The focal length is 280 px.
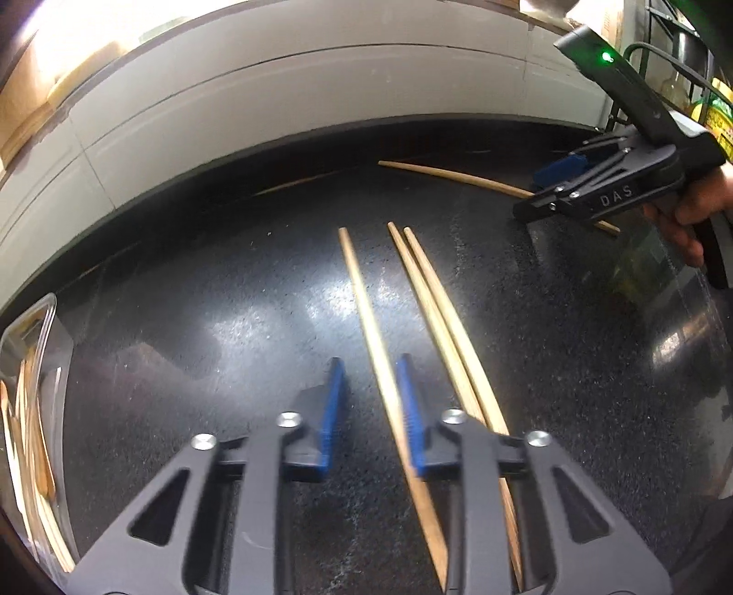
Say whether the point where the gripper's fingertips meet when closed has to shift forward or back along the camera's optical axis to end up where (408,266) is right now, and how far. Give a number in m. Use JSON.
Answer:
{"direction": "forward", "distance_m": 0.035}

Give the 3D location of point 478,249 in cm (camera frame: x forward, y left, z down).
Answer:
(17.4, -7.3, -3.1)

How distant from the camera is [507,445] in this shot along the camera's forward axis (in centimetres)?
6.5

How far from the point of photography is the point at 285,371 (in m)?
0.132

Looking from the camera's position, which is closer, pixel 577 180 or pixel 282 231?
pixel 577 180

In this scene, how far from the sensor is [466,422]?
2.88 inches

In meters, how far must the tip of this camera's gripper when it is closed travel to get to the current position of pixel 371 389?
0.010

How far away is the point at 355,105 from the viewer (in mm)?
206

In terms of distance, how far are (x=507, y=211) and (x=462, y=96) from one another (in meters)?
0.136

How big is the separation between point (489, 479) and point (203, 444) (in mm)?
78

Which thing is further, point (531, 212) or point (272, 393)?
point (531, 212)

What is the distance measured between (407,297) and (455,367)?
0.048 metres

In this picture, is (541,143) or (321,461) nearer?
(321,461)

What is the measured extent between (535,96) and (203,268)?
388mm

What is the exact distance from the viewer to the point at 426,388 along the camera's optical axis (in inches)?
3.70

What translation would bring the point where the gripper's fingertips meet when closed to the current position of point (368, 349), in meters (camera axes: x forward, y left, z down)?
(0.006, -0.001, -0.009)

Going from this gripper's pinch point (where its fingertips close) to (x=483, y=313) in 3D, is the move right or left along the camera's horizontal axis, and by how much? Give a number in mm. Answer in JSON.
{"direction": "right", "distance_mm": 64}

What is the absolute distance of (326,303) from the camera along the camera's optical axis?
6.09 inches

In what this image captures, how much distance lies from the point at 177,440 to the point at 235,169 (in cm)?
21.0

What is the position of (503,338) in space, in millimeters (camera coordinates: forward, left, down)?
(136, -72, 22)

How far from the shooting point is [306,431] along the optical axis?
0.077m

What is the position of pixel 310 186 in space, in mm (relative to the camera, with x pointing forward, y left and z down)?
(227, 49, -96)

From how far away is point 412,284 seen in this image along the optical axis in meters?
0.159

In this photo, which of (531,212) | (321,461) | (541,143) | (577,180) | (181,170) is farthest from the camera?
(541,143)

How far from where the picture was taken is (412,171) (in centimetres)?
23.4

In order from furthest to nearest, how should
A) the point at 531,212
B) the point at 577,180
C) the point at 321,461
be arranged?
the point at 531,212
the point at 577,180
the point at 321,461

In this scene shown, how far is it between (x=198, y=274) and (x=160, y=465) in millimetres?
131
